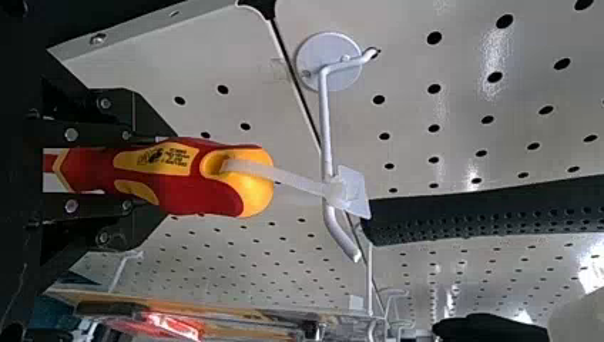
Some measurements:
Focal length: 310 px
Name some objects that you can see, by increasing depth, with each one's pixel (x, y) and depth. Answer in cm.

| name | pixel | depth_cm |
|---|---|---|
| black plastic object | [573, 205] | 10.5 |
| black plastic object | [127, 309] | 25.8 |
| white metal hook | [392, 294] | 41.8 |

